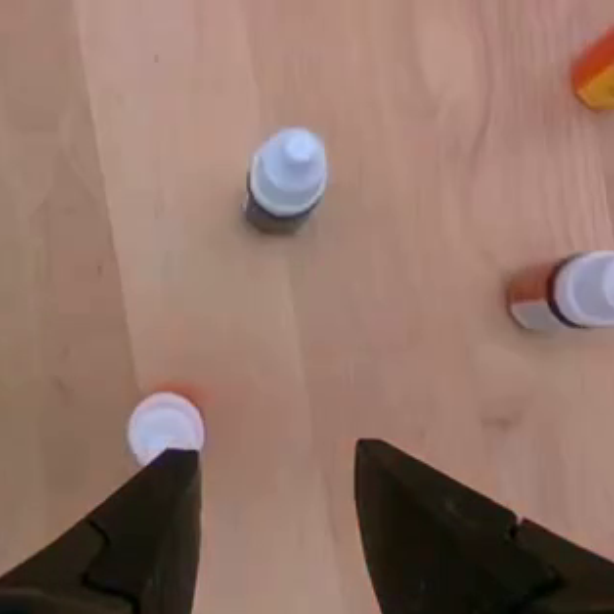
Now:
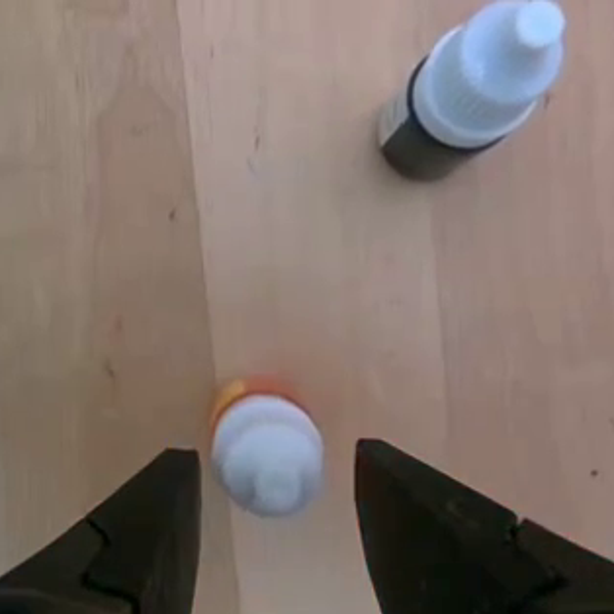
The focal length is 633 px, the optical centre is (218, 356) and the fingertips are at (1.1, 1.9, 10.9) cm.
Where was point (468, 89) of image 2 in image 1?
[273, 185]
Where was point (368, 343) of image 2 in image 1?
[248, 353]
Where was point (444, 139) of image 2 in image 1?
[273, 213]
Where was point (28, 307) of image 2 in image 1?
out of view
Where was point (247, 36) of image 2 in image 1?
[145, 141]
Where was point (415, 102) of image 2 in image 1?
[252, 191]
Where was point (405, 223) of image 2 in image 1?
[268, 266]
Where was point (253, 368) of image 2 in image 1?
[166, 377]
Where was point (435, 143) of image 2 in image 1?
[269, 215]
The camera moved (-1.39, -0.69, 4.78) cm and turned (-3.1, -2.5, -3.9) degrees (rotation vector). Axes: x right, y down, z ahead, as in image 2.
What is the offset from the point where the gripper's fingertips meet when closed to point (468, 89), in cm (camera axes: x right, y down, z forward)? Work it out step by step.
Match in image 1: (273, 185)
Lens distortion: small
With the camera's turn undone = (273, 185) rotated by (3.1, 2.5, 3.9) degrees = (315, 152)
Parallax in x = 315 − 468 = -153 px
Pixels from centre = 315 − 218 = 97 px
Depth = (focal length × move right − pixels from centre × move ahead) / parallax = (633 × (-1.39) − 97 × 4.78) / (-153) = (-879.87 − 463.66) / (-153) = -1343.53 / (-153) = 8.8 cm
Right of the camera = (x − centre x) × depth / focal length = (468 − 218) × 8.8 / 633 = 3.5 cm
Down from the camera = (y − centre y) × depth / focal length = (89 − 356) × 8.8 / 633 = -3.7 cm
Offset = (right, down, depth) − fingertips = (3.5, -3.7, 8.8) − (1.1, 1.9, 10.9) = (2.4, -5.6, -2.1) cm
Is that point where the fingertips would close? no
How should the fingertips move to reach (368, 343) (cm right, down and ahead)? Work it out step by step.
Match in image 1: (248, 353)
Lens distortion: small
With the camera's turn undone = (248, 353) rotated by (3.1, 2.5, 3.9) degrees = (277, 322)
Parallax in x = 277 − 368 = -91 px
Pixels from centre = 277 − 218 = 59 px
Depth = (focal length × move right − pixels from centre × move ahead) / parallax = (633 × (-1.39) − 59 × 4.78) / (-91) = (-879.87 − 282.02) / (-91) = -1161.89 / (-91) = 12.8 cm
Right of the camera = (x − centre x) × depth / focal length = (368 − 218) × 12.8 / 633 = 3.0 cm
Down from the camera = (y − centre y) × depth / focal length = (343 − 356) × 12.8 / 633 = -0.3 cm
Offset = (right, down, depth) − fingertips = (3.0, -0.3, 12.8) − (1.1, 1.9, 10.9) = (1.9, -2.2, 1.9) cm
Is that point where the fingertips would close? no
